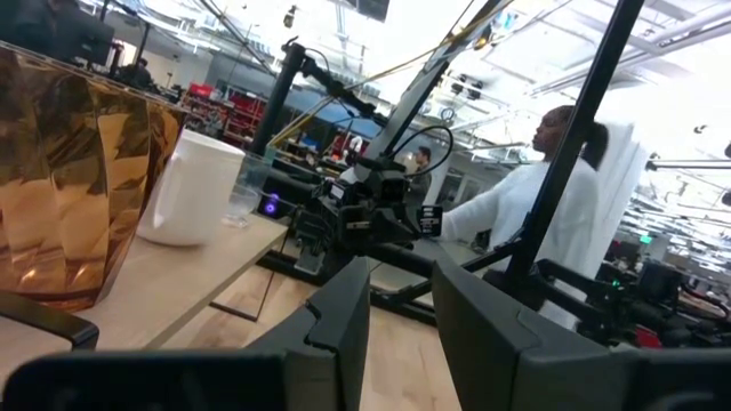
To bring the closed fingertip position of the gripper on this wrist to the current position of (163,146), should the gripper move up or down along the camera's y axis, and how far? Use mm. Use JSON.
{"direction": "up", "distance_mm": 52}

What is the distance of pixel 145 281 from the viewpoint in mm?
245

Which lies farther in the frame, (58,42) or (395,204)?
(58,42)

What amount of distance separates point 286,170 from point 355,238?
625 millimetres

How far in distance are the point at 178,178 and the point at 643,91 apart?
175.45 inches

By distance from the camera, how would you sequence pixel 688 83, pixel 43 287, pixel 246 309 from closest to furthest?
1. pixel 43 287
2. pixel 246 309
3. pixel 688 83

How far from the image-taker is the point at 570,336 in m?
0.06

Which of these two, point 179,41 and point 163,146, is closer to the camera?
point 163,146

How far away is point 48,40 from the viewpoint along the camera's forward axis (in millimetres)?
3557

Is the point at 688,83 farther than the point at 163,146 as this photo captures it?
Yes

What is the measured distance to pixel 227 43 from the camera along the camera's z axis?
14.967 ft

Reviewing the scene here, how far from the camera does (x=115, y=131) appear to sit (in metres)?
0.17

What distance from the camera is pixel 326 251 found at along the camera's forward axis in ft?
2.61

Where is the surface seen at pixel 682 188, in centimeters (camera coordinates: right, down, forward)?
(365.4, -23.5, 425.9)

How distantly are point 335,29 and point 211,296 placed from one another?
478.0 centimetres

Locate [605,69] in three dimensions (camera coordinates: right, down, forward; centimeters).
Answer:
(48.3, -28.5, 74.6)

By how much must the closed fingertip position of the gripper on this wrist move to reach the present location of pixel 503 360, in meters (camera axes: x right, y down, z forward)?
(0.013, 0.007, -0.046)

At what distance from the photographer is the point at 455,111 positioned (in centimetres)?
476.2

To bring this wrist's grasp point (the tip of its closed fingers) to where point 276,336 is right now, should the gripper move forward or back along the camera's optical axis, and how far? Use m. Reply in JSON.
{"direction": "back", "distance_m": 0.048}

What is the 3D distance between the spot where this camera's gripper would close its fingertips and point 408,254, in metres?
1.06

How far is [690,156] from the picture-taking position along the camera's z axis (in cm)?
392.1

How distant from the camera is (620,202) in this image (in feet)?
11.88

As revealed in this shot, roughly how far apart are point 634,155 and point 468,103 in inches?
75.97

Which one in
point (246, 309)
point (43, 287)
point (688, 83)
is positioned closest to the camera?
point (43, 287)

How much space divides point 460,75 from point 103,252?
16.401 feet

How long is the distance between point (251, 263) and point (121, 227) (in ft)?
0.55

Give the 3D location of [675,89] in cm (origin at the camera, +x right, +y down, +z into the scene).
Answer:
(295.2, -115.0, 351.8)
